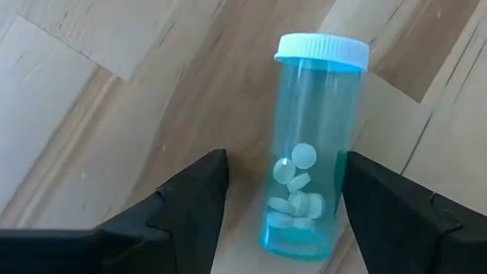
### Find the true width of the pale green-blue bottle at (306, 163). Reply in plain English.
In reality, the pale green-blue bottle at (306, 163) is 24 mm wide.

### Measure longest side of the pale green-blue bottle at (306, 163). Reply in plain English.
The real-world length of the pale green-blue bottle at (306, 163) comes to approximately 66 mm.

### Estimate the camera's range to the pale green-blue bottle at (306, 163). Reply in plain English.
The pale green-blue bottle at (306, 163) appears at a camera distance of 98 mm.

